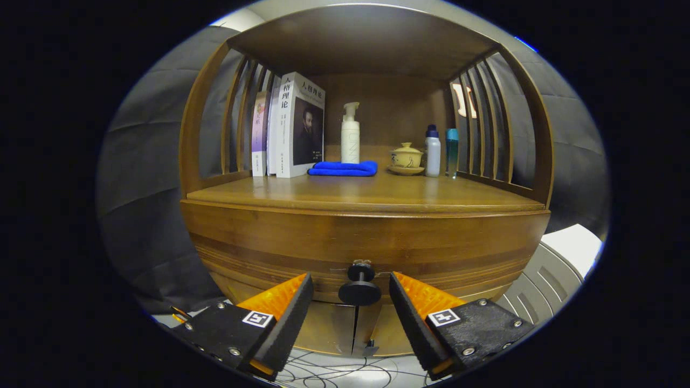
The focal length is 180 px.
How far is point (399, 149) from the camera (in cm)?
37.5
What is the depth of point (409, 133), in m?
0.460
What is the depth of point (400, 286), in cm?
11.0
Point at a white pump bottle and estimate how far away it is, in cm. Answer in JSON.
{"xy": [351, 125], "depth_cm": 37.2}
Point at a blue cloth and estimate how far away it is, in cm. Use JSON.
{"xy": [336, 168], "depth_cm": 35.9}
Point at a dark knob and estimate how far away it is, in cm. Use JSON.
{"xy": [358, 292], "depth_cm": 11.8}
